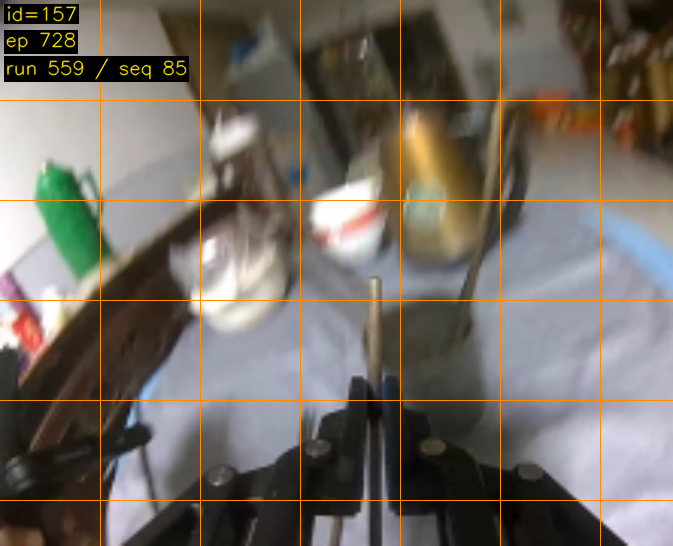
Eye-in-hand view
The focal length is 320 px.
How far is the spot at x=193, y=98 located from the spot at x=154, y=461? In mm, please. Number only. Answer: 2676
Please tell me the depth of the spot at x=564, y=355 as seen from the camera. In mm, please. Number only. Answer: 224
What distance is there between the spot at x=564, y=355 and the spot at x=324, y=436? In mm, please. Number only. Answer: 254
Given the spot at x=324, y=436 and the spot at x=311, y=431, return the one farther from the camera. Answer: spot at x=311, y=431
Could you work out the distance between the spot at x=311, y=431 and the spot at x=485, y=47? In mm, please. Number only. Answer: 4822
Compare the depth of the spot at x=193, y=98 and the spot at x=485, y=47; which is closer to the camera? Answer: spot at x=193, y=98
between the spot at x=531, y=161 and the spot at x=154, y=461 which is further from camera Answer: spot at x=531, y=161
